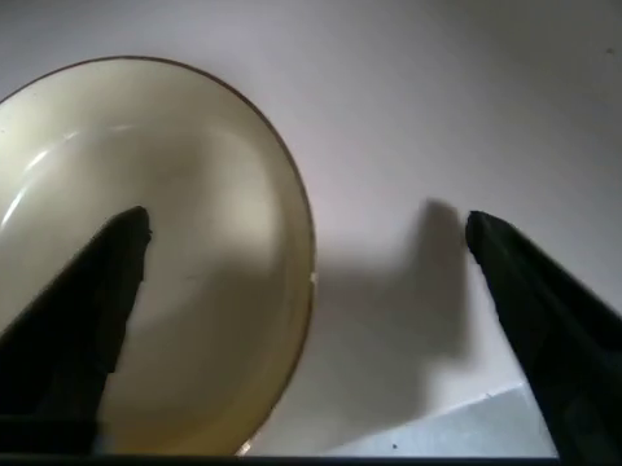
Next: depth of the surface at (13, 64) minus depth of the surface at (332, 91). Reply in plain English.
It's 32 mm deeper.
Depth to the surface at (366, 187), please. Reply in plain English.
Its depth is about 140 mm.
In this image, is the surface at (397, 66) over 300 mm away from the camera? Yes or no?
no
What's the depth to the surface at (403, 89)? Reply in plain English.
The depth is 144 mm.
